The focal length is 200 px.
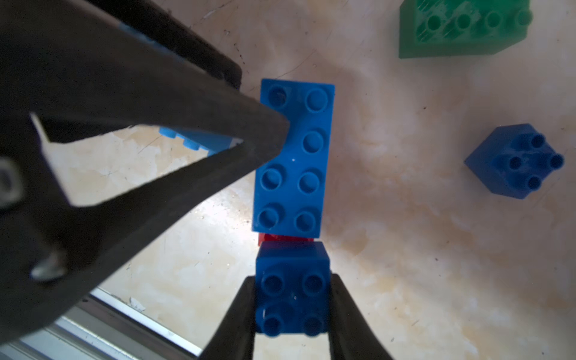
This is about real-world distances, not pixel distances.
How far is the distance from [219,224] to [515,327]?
0.238 meters

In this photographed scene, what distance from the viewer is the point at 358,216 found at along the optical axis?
0.490ft

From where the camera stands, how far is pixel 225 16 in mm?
139

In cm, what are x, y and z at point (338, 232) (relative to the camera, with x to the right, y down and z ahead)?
(3.7, 3.9, 15.1)

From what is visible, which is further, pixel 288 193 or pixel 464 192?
pixel 464 192

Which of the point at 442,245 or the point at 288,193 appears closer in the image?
the point at 288,193

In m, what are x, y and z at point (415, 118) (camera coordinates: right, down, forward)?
(0.089, -0.039, 0.142)

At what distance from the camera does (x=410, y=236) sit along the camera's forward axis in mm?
150

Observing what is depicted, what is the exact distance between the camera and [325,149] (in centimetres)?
8.7

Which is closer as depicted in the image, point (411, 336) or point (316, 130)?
point (316, 130)

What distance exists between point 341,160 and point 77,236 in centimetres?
13.4

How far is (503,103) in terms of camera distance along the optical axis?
0.139 meters

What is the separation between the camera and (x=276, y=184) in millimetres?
88

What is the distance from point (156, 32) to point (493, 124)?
20.3 centimetres

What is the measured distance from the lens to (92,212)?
5.3 centimetres

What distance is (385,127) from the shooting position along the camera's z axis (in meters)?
0.143

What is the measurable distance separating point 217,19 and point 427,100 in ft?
0.508

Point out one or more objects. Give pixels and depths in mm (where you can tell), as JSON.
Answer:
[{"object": "light blue bricks", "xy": [193, 139]}, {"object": "red plastic brick", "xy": [284, 238]}, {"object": "long mid-blue eight-stud plastic brick", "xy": [292, 155], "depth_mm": 87}]
